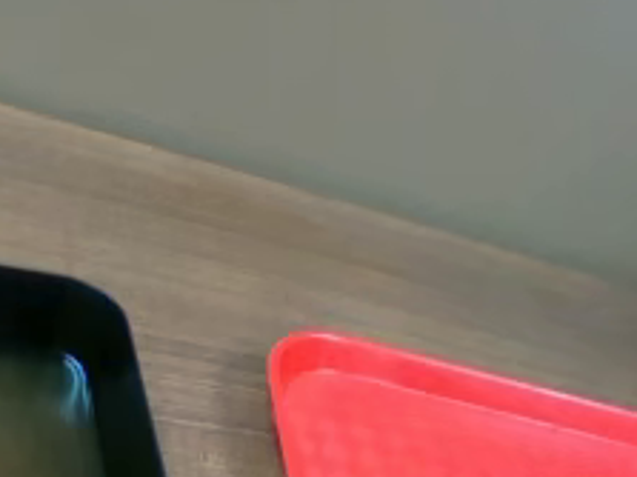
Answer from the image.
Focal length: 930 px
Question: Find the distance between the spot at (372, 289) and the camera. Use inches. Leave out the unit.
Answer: 22.6

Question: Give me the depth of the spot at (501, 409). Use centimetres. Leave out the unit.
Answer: 50.3

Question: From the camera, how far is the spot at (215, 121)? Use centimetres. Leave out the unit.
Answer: 62.7

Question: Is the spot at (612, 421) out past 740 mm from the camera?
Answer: no

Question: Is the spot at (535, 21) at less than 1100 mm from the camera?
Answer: yes

